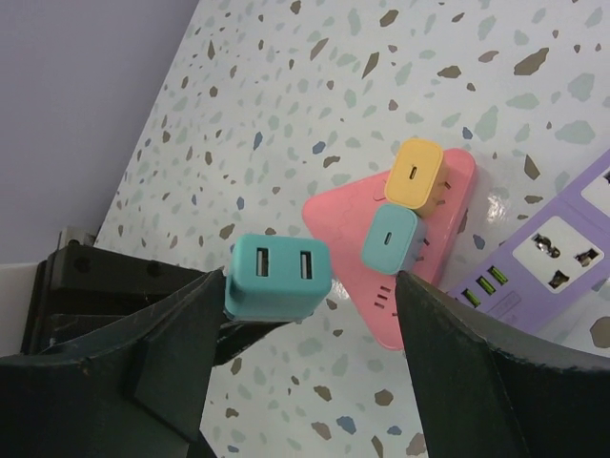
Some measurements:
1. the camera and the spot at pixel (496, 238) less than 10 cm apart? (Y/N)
N
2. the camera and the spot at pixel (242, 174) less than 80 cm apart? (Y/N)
Y
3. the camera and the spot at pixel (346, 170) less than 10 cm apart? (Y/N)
N
